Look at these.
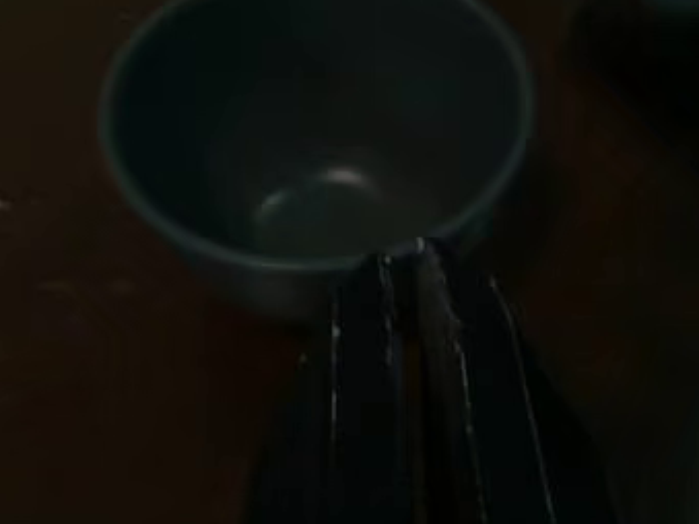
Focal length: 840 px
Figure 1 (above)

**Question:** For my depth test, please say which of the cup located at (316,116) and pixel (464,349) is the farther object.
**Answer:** It's the cup located at (316,116).

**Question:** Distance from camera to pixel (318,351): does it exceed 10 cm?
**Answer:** Nope

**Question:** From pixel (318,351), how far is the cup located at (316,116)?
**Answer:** It comes to 17 cm.

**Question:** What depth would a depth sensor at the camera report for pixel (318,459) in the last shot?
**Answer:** Depth: 7 cm.

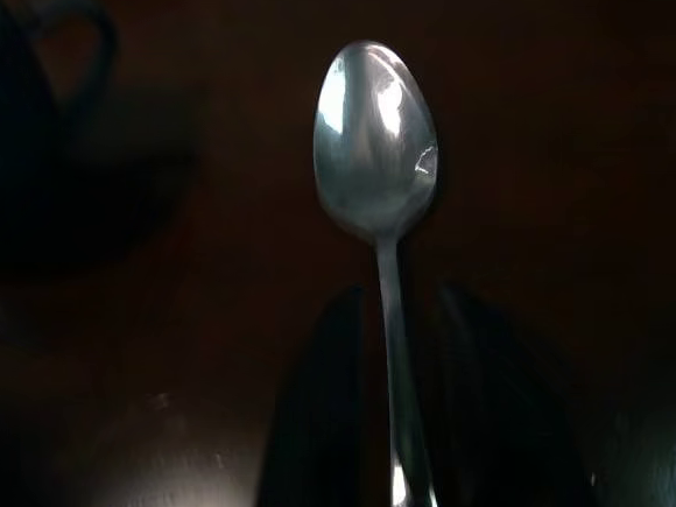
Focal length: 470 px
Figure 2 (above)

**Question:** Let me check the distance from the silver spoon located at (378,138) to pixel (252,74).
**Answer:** I get 7 cm.

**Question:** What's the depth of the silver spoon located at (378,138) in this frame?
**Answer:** It's about 13 cm away.

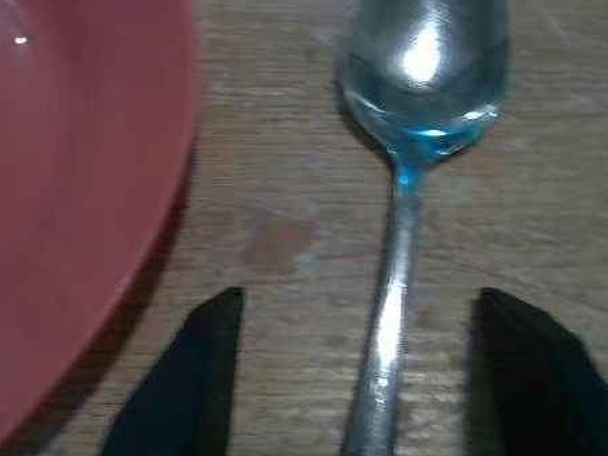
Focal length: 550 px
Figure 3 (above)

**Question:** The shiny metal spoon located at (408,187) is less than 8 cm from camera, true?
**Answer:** Nope

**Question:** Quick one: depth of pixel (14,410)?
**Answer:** 7 cm or so.

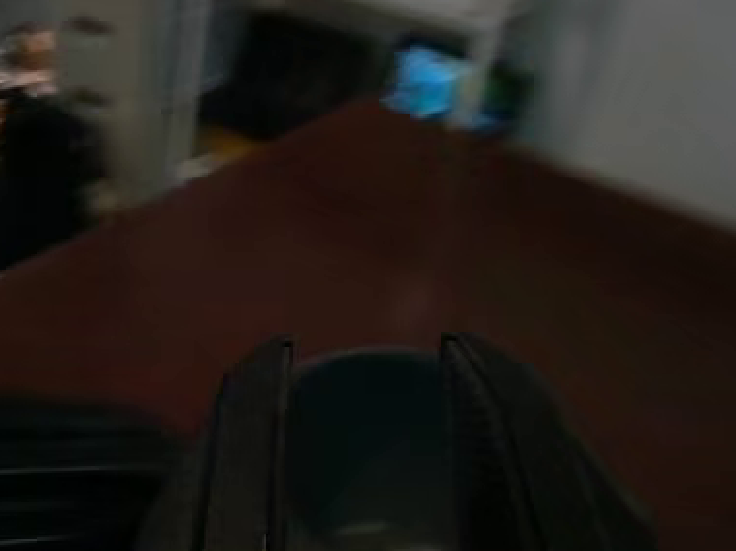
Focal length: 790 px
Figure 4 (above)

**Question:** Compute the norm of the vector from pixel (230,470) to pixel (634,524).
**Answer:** roughly 4 cm

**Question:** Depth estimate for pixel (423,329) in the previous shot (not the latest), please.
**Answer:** That's 10 cm.

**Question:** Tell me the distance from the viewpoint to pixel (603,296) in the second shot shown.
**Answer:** Estimated at 12 cm.

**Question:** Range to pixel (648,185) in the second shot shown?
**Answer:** Around 13 cm.

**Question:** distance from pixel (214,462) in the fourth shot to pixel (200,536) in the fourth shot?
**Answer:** Estimated: 1 cm.

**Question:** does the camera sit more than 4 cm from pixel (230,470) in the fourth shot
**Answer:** Yep

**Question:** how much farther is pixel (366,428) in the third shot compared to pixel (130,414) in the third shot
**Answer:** Depth difference is 2 cm.

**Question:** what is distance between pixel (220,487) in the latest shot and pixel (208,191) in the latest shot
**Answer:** I get 39 cm.

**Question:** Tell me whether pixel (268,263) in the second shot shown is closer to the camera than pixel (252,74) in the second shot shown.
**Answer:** Yep

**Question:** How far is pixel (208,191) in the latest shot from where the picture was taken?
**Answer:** Roughly 45 cm.

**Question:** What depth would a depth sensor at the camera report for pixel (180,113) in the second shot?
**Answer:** Estimated at 17 cm.

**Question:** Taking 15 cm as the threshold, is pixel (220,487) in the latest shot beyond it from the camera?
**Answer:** Nope

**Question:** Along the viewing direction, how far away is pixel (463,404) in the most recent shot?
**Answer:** I'd estimate 10 cm.

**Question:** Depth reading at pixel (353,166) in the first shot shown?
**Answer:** Estimated at 25 cm.

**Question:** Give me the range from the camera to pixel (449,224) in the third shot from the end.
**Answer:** I'd estimate 14 cm.

